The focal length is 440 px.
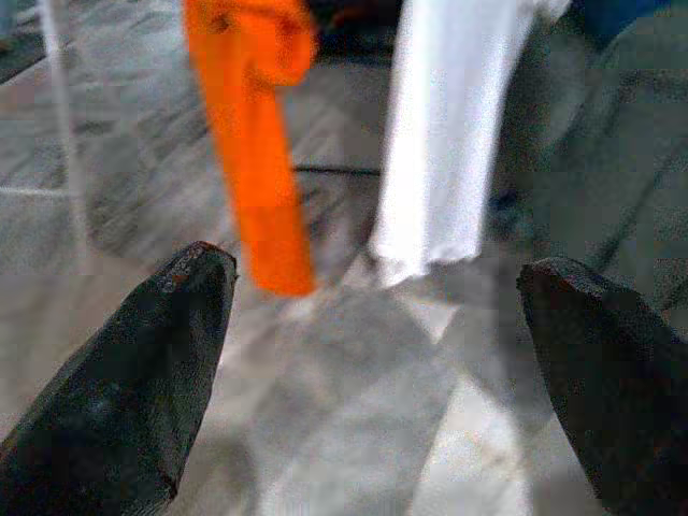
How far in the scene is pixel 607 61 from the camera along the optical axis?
0.643 meters

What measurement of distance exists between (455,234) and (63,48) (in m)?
0.809

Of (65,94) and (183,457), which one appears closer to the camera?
(183,457)

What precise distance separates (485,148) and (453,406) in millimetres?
437

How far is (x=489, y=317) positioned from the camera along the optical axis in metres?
0.870

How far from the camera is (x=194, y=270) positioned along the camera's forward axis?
0.270 ft

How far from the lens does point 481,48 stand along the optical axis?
0.531 m

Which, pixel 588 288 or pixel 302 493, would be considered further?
pixel 302 493

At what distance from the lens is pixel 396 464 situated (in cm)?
69.1

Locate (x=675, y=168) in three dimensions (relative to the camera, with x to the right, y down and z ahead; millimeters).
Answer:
(414, -106, 542)

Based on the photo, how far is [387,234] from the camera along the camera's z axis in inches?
24.72

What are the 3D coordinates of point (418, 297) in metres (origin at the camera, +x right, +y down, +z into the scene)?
(0.153, 0.092, 0.902)

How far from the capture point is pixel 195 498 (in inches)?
25.91

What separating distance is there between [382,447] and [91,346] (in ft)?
2.358

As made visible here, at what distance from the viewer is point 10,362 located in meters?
0.808

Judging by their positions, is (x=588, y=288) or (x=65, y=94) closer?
(x=588, y=288)

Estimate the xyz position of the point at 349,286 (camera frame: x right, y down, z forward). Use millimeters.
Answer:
(11, 72, 921)

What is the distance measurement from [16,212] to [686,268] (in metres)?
1.335

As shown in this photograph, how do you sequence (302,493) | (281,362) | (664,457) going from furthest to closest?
(281,362)
(302,493)
(664,457)

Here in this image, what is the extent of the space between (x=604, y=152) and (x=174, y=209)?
0.920 m

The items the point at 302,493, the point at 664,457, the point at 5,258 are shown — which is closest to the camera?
the point at 664,457

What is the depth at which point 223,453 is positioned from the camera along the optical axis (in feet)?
2.301

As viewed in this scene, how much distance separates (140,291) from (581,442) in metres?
0.083
